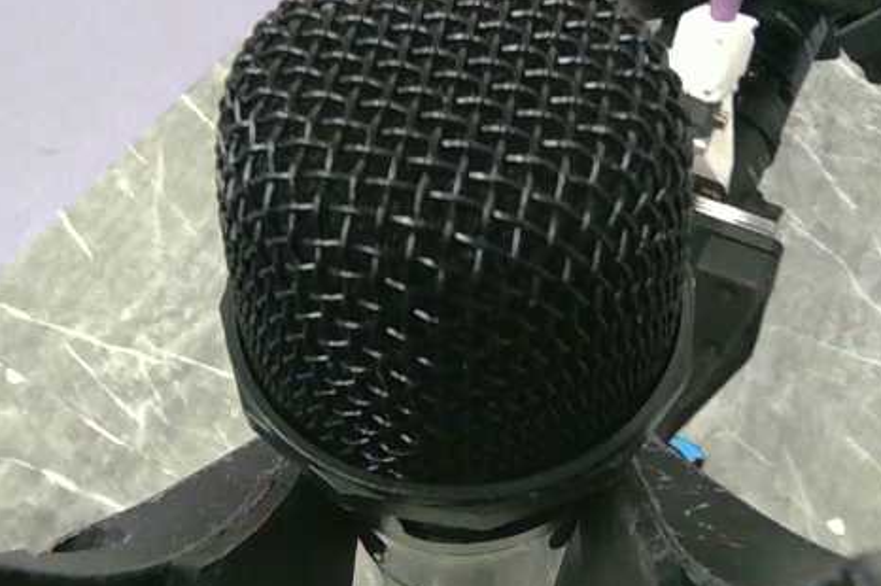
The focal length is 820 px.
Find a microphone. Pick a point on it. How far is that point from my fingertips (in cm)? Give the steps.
Where the fingertips would meet: pixel (478, 394), depth ≈ 14.9 cm
Microphone: pixel (456, 146), depth ≈ 6.6 cm
Forward = object depth − fingertip depth = 6.6 − 14.9 = -8.3 cm
Right of the fingertips ≈ 0.2 cm
Down from the fingertips ≈ -3.0 cm
Distance = √(forward² + right² + down²) = √((-8.3)² + 0.2² + (-3.0)²) = 8.8 cm
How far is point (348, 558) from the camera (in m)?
0.116
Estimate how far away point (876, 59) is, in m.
0.278
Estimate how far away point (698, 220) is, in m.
0.249
